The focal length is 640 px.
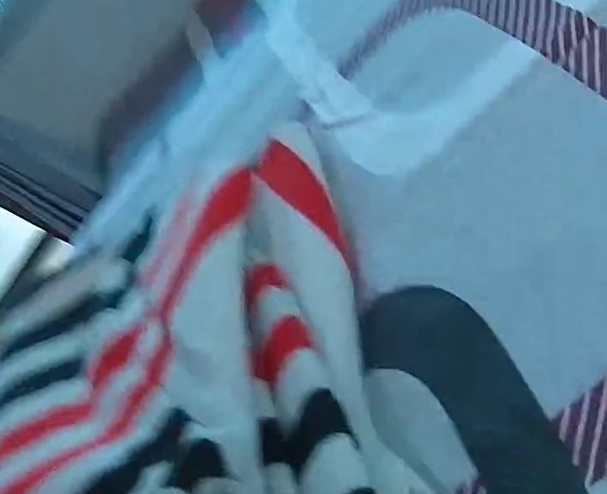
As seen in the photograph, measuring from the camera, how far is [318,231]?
25.4cm

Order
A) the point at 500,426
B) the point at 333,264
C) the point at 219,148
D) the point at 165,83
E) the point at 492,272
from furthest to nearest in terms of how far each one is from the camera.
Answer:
1. the point at 165,83
2. the point at 219,148
3. the point at 333,264
4. the point at 492,272
5. the point at 500,426

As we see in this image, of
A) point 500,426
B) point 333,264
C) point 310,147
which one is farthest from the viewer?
point 310,147

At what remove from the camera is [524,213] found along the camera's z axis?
0.200m

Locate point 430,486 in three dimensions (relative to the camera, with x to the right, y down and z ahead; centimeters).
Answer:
(3.8, 6.6, 17.1)

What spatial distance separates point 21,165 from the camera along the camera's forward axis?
5.931 feet

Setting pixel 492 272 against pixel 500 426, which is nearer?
pixel 500 426

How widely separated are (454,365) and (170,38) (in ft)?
6.077

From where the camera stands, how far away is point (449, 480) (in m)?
0.169

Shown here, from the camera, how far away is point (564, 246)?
0.599 feet

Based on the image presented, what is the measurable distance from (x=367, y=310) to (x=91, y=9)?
71.72 inches

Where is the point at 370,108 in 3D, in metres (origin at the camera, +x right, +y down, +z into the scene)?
(0.032, -0.066, 0.296)

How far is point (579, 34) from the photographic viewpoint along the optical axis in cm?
21.9

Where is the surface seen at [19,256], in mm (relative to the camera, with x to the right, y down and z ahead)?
(-1608, 11, 3420)

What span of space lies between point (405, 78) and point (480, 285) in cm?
12.6

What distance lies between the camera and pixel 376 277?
23.5cm

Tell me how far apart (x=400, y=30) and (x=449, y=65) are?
5.6cm

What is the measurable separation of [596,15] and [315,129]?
0.155 meters

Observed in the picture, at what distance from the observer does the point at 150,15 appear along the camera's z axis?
5.956 ft

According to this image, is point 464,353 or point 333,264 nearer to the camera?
point 464,353

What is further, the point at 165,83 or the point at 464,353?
the point at 165,83

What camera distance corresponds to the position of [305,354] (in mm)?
206

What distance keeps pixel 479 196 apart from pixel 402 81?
92mm
